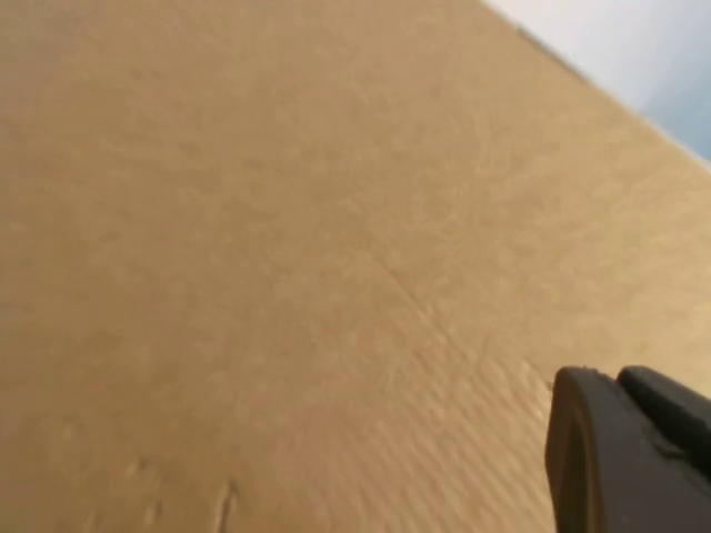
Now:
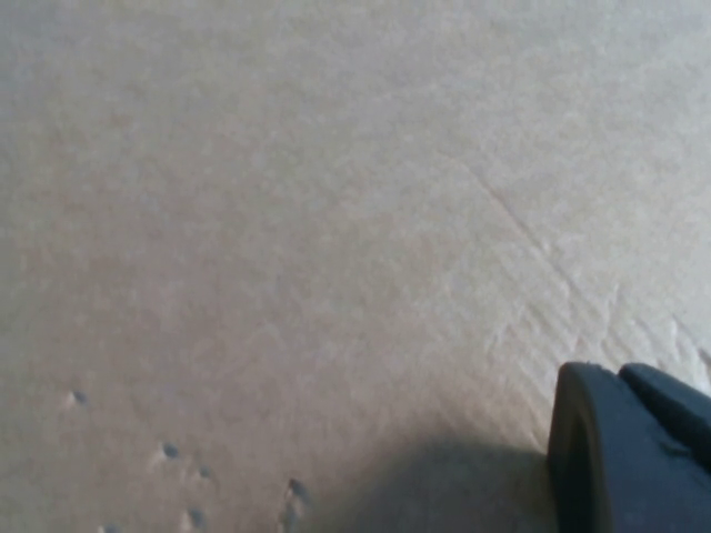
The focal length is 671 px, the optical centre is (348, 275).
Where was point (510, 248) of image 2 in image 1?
[401, 312]
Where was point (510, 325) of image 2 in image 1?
[399, 367]
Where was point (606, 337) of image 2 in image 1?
[473, 374]
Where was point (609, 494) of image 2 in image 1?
on the gripper
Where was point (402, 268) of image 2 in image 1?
[318, 329]
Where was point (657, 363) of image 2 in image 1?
[511, 391]
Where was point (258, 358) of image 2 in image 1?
[208, 395]
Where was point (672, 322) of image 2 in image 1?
[524, 362]
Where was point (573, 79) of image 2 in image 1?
[455, 190]
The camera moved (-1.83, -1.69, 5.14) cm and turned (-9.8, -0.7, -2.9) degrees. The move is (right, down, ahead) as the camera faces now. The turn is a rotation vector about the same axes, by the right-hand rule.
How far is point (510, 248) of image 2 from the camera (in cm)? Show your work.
Same point in image 1: (401, 312)
Lens distortion: small
With the camera's turn undone = (401, 312) rotated by (9.8, 0.7, 2.9) degrees = (411, 200)
Parallax in x = 411 - 510 = -99 px
Pixels from centre = 411 - 348 = 63 px
Depth = (focal length * move right - pixels from centre * move ahead) / parallax = (671 * (-1.83) - 63 * 5.14) / (-99) = (-1227.93 - 323.82) / (-99) = -1551.75 / (-99) = 15.7 cm
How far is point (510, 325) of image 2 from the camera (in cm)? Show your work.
Same point in image 1: (399, 367)
Lens distortion: small
With the camera's turn undone = (399, 367) rotated by (9.8, 0.7, 2.9) degrees = (405, 254)
Parallax in x = 405 - 510 = -105 px
Pixels from centre = 405 - 348 = 57 px
Depth = (focal length * move right - pixels from centre * move ahead) / parallax = (671 * (-1.83) - 57 * 5.14) / (-105) = (-1227.93 - 292.98) / (-105) = -1520.91 / (-105) = 14.5 cm
